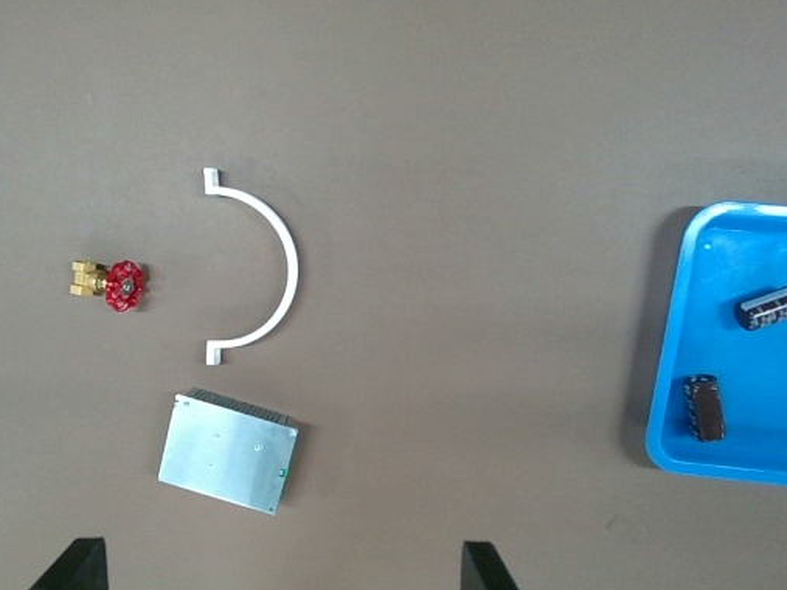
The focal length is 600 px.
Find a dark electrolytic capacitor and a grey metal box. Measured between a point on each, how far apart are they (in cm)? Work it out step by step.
Dark electrolytic capacitor: at (705, 409), depth ~ 57.7 cm
Grey metal box: at (228, 447), depth ~ 61.9 cm
Difference in the image plane ~ 46.9 cm
Depth difference = 61.9 - 57.7 = 4.2 cm
Straight-line distance = sqrt(difference in the image plane**2 + depth difference**2) = sqrt(46.9**2 + 4.2**2) = 47.1 cm
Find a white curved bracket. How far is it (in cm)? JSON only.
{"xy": [211, 176], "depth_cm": 59.2}
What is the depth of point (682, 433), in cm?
60.8
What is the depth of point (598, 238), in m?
0.587
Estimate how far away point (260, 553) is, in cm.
67.8
